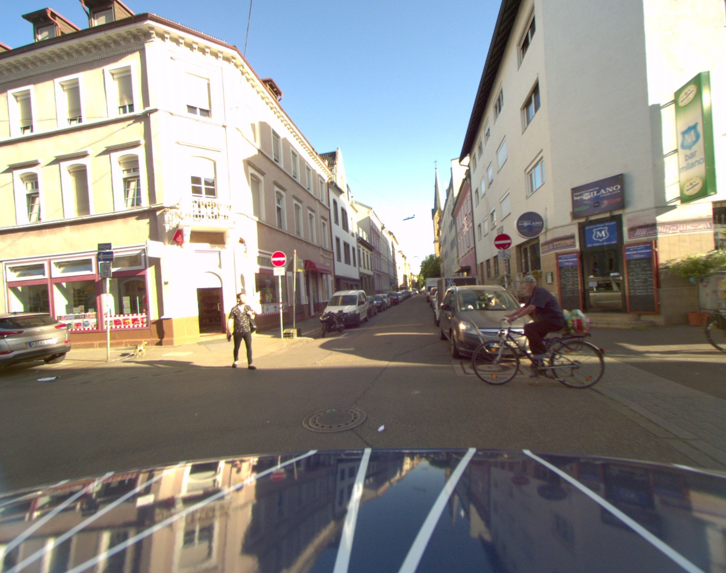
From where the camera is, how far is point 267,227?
14889mm

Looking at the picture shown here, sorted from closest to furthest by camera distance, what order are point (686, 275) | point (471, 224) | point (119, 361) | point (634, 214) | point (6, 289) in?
point (686, 275)
point (634, 214)
point (119, 361)
point (6, 289)
point (471, 224)

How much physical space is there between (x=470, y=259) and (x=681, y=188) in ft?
73.1

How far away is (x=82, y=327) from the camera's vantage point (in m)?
12.2

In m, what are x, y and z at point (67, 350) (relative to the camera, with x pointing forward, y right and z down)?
(9.17, -8.68, 1.89)

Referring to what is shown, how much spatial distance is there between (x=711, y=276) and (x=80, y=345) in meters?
20.3

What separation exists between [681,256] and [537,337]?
7.42 metres

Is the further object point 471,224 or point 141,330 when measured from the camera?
point 471,224

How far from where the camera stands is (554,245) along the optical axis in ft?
35.5

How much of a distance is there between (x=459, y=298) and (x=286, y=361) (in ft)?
15.9

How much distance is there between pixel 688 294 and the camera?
8.17 m

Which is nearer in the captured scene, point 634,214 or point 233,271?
point 634,214

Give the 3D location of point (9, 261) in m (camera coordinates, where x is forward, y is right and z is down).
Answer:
(12.82, -14.35, -1.01)

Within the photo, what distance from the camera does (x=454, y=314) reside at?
281 inches

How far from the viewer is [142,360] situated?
960 cm

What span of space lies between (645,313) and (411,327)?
7.36 meters

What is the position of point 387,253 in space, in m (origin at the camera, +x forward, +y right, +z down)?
(63.87, 5.03, -6.71)

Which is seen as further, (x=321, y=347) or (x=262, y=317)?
(x=262, y=317)

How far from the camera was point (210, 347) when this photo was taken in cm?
1107

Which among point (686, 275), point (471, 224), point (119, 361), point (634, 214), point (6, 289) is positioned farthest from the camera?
point (471, 224)

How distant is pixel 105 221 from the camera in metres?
11.9

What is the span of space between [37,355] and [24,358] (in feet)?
0.85

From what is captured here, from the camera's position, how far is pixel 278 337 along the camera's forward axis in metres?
12.9
